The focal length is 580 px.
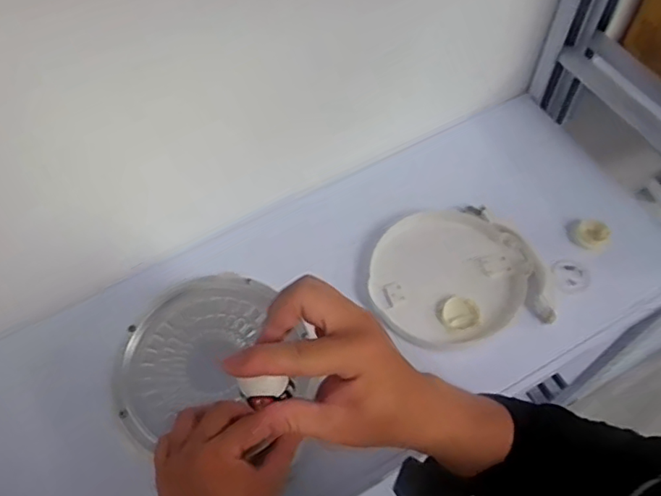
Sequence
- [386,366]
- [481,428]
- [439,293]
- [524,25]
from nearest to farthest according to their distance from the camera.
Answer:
[386,366], [481,428], [439,293], [524,25]

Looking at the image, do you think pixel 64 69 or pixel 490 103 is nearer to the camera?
pixel 64 69

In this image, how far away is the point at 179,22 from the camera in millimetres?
719

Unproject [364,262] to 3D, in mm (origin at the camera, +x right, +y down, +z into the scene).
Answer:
(48, 20, 807)

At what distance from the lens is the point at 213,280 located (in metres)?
0.579

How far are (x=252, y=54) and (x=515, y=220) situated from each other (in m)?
0.518

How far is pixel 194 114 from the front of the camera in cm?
75.9

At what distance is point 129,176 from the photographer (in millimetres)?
762

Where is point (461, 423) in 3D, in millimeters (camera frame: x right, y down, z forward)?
(89, 120, 394)

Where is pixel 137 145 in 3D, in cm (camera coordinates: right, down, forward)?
(-25.4, -13.5, 75.7)

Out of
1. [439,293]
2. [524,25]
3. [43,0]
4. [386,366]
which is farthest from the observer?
[524,25]

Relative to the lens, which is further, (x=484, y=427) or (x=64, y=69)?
(x=64, y=69)

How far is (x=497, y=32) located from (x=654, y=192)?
0.842m

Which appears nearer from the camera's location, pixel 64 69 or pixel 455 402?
pixel 455 402

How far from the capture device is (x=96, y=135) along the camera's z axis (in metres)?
0.737

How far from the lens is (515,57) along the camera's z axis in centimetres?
91.8

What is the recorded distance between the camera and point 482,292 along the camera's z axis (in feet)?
2.620

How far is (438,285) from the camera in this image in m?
0.804

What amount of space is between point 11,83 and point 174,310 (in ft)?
1.165

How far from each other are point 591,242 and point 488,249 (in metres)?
0.152

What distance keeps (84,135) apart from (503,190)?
66.5 cm

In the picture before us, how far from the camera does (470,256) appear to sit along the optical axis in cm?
81.9

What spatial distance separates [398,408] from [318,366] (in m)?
0.064
